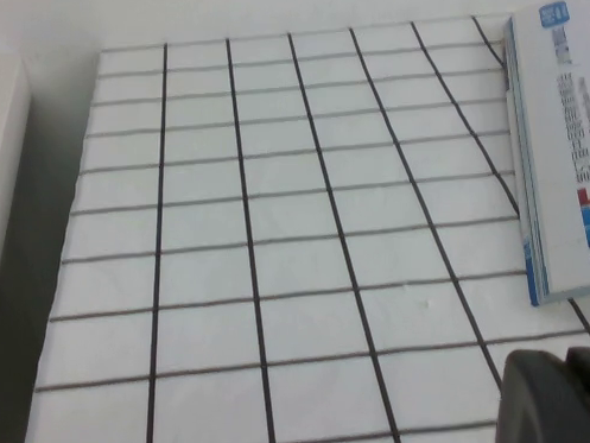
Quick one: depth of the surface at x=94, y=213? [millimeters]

445 mm, roughly.

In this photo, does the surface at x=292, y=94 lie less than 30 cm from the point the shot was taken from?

no

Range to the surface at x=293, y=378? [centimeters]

Approximately 34.2 cm.

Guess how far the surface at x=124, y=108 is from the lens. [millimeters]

Looks like 543 mm.

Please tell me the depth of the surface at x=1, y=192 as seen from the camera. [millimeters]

I'd estimate 486 mm.

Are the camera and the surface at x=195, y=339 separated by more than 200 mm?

yes

